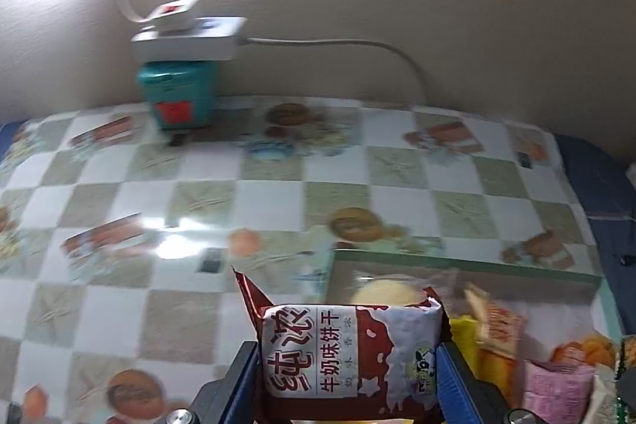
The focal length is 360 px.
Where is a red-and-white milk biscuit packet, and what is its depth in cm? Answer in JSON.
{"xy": [330, 361], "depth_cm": 10.3}
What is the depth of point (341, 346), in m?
0.106
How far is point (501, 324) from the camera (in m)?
0.250
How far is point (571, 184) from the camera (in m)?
0.420
